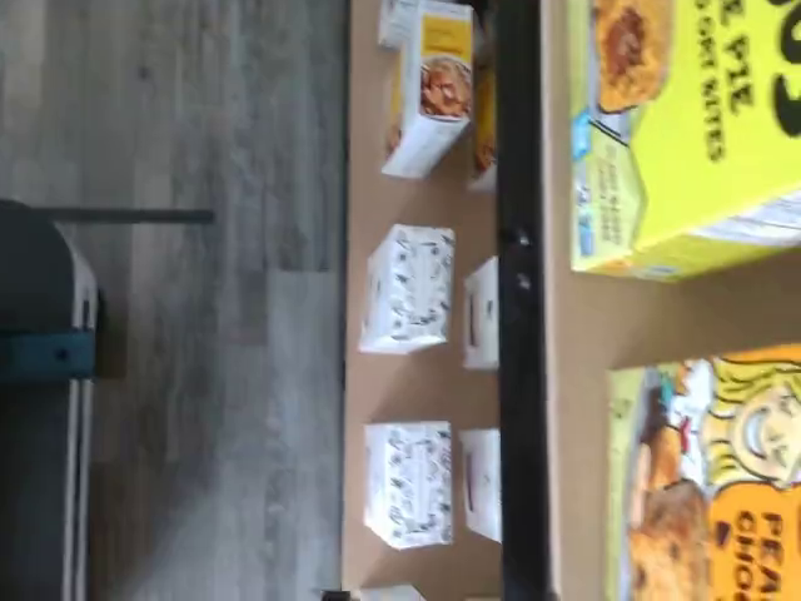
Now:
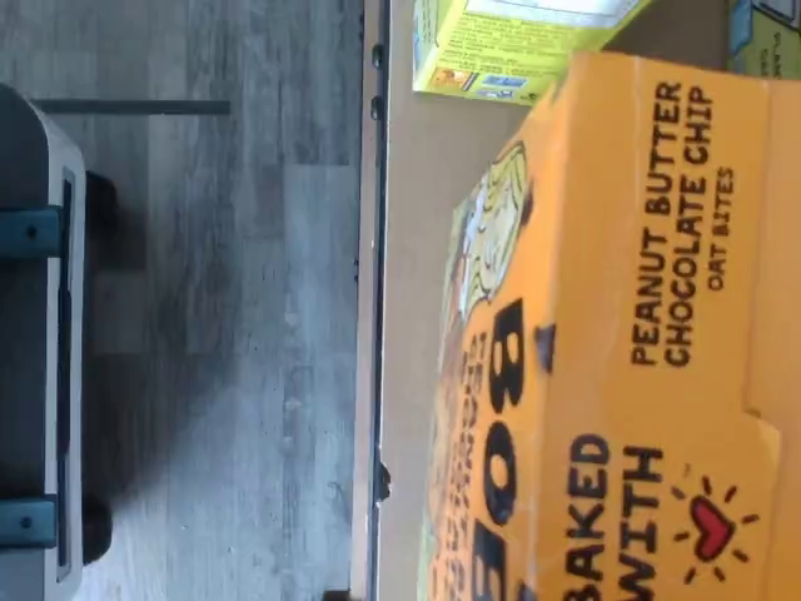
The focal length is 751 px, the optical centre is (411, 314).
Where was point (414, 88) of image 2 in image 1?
[574, 268]
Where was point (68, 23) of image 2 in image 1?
[50, 131]
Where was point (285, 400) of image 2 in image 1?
[268, 505]
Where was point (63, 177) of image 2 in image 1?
[83, 297]
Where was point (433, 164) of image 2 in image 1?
[589, 332]
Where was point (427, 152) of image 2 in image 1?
[584, 321]
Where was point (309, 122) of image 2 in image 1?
[292, 230]
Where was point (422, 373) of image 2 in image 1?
[591, 517]
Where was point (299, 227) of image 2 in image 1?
[282, 331]
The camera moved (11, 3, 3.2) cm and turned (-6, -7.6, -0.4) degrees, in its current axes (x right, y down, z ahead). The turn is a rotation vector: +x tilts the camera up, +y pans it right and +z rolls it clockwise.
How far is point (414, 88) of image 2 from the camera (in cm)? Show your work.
Same point in image 1: (574, 268)
Lens distortion: small
With the camera's turn undone = (574, 268) rotated by (6, 7.6, 0.4) degrees = (685, 186)
Shift in x = 685 - 414 = 271 px
Pixels from centre = 685 - 411 = 274 px
Depth = (focal length · move right - pixels from centre · move ahead) / shift = (751 · 11 - 274 · 3.2) / 271 = (8261 - 876.8) / 271 = 7384.2 / 271 = 27.2 cm
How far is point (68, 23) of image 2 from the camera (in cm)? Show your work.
Same point in image 1: (50, 131)
Lens distortion: small
With the camera's turn undone = (50, 131) rotated by (6, 7.6, 0.4) degrees = (159, 55)
Shift in x = 159 - 68 = 91 px
Pixels from centre = 159 - 411 = -252 px
Depth = (focal length · move right - pixels from centre · move ahead) / shift = (751 · 11 - (-252) · 3.2) / 91 = (8261 - (-806.4)) / 91 = 9067.4 / 91 = 99.6 cm
